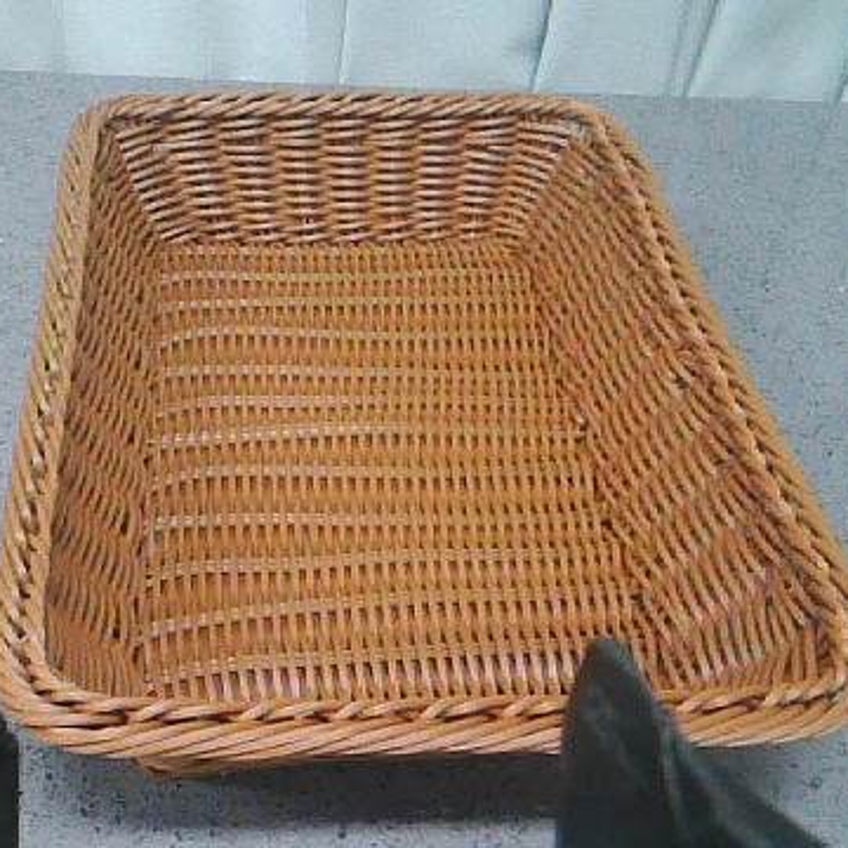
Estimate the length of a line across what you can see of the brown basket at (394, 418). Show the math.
Actual size ~ 24.2 cm
Edges: (20, 440), (766, 413)
Size in the image = sqrt((766 - 20)**2 + (440 - 413)**2) = 746 px
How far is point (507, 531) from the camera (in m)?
0.417
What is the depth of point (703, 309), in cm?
42.4
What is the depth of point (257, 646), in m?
0.370
